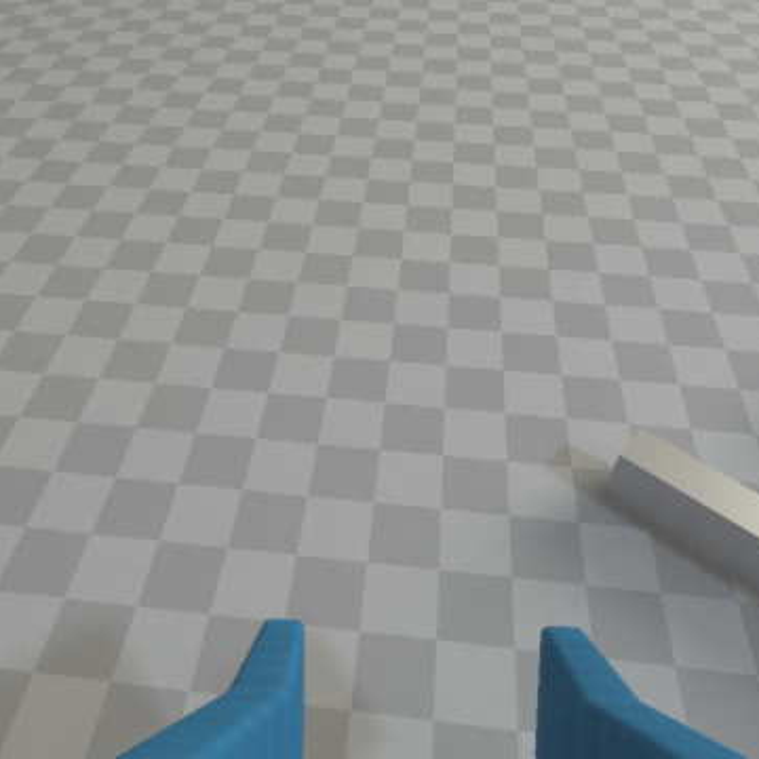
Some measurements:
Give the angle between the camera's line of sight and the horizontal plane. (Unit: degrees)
47°
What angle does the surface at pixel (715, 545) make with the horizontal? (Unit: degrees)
90°
